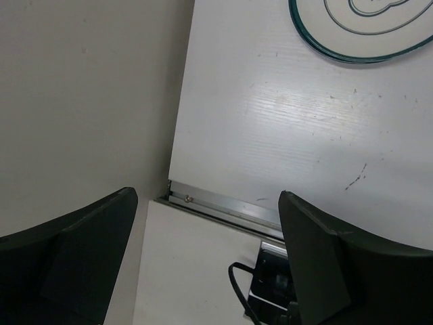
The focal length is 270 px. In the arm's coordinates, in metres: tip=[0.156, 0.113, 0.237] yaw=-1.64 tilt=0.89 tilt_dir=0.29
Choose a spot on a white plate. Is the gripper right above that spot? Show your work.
White plate: at (365, 27)
Where the gripper would land: (279, 168)
Gap right in the picture ≈ 0.096 m
Gap up in the picture ≈ 0.164 m
Picture right, in the arm's axes = (cos(yaw), sin(yaw)) = (cos(-1.64), sin(-1.64)) = (-0.069, -0.998)
Picture up, in the arm's axes = (-sin(yaw), cos(yaw)) = (0.998, -0.069)
Move = gap right × picture right + gap up × picture up = 0.096 × (-0.069, -0.998) + 0.164 × (0.998, -0.069) = (0.157, -0.107) m
New position = tip + move = (0.156, 0.113) + (0.157, -0.107) = (0.313, 0.006) m
Length of the move = √(0.157² + (-0.107)²) = 0.190 m
Lined up (within 0.02 m)? 0.190 ≥ 0.02, so no
